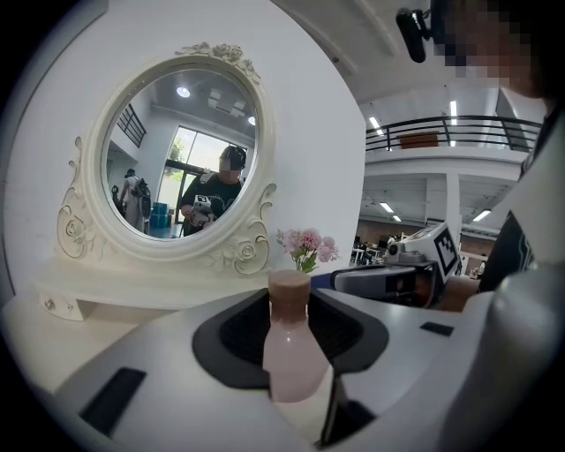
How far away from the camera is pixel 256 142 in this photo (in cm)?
37.8

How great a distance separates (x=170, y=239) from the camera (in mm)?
291

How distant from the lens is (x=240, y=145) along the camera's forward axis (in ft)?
1.196

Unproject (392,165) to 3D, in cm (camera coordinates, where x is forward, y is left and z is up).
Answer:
(216.9, -224.0, 124.5)

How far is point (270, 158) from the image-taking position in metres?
0.393

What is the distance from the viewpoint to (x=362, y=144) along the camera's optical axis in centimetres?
85.5

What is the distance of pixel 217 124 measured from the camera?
32.3 centimetres

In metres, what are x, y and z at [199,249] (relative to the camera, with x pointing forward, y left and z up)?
(0.315, 0.222, -0.063)

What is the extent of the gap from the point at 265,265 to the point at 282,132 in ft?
1.585

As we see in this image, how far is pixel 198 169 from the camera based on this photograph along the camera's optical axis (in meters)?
0.319

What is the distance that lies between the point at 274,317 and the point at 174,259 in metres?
0.328

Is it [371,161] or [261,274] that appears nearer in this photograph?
[261,274]

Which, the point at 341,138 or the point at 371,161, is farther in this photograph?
the point at 371,161

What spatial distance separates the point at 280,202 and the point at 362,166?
80.8 centimetres

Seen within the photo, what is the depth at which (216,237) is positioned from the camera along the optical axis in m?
0.336

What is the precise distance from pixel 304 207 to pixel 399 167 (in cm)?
291.2

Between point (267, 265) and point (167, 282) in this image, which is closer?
point (167, 282)

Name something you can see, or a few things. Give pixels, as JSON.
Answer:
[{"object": "bottle", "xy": [292, 354]}]
